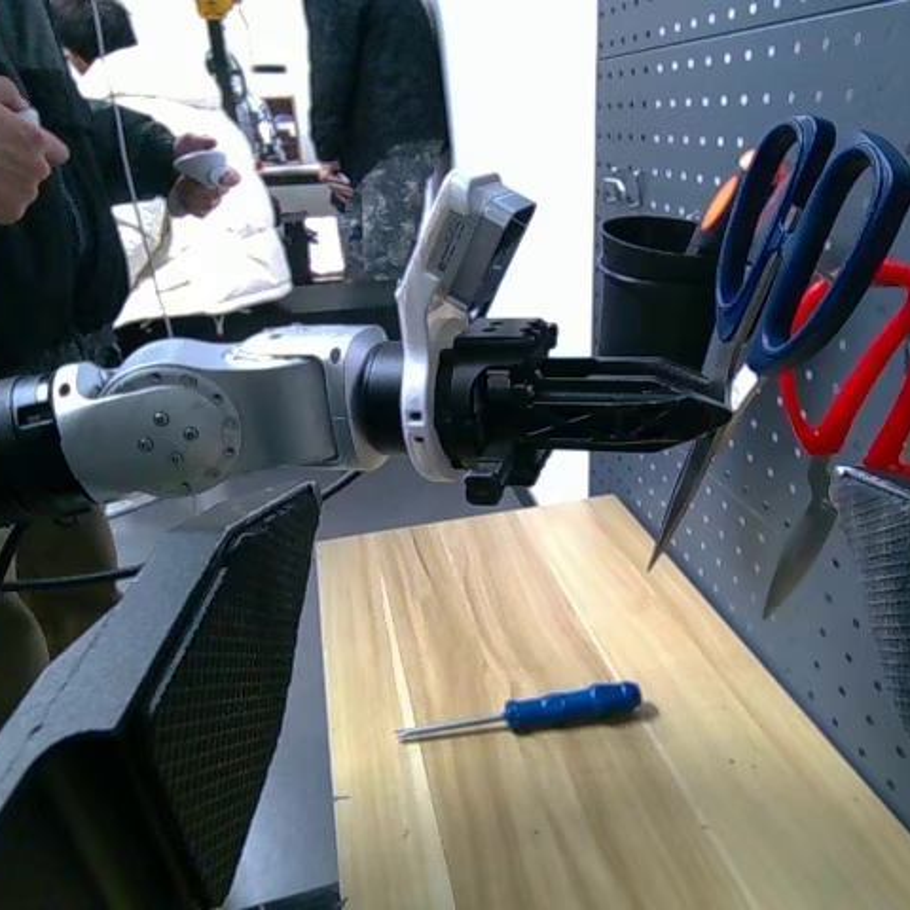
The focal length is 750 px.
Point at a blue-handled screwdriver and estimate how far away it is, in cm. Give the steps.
Pixel: (609, 700)
Endpoints: (399, 738), (639, 695)
Size in pixels = √((639 − 399)² + (738 − 695)²) = 244 px
Actual size ≈ 15.2 cm
Distance = focal length × actual size ÷ size in pixels = 750 × 15.2 ÷ 244 = 46.7 cm
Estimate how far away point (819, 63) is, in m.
0.35
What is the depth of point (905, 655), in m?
0.09
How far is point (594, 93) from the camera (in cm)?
63.9
